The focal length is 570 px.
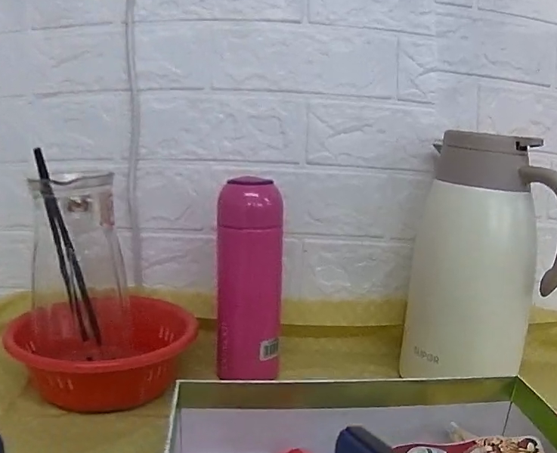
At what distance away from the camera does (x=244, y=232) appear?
52.0 centimetres

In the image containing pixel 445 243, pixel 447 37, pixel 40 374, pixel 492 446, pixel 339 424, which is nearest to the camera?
pixel 492 446

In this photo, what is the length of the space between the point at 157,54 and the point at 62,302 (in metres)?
0.28

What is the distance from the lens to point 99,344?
0.49 meters

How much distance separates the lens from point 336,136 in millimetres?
595

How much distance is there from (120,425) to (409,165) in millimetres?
396

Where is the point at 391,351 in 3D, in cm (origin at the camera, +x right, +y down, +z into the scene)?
(13.0, 13.7, 61.7)

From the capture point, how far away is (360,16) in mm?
569

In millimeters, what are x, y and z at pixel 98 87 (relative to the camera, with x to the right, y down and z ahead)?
(-188, -153, 573)

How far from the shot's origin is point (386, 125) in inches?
23.37

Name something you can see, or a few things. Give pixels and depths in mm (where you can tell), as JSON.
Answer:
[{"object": "pink bottle", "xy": [250, 278], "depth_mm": 528}, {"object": "red basket", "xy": [103, 354]}, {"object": "shallow green-rimmed box", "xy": [556, 426], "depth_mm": 360}, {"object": "glass carafe", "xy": [80, 248]}, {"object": "cream thermos jug", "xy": [469, 271], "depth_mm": 506}, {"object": "red nut packet", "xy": [507, 452], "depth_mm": 343}]

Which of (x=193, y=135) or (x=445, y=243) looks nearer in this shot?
(x=445, y=243)

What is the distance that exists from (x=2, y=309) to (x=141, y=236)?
0.20m

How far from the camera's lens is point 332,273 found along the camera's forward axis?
2.044 feet

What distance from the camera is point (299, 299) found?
2.054ft

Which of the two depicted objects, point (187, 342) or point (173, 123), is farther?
point (173, 123)

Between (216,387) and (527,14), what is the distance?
1.721 ft

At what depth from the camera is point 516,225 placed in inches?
19.62
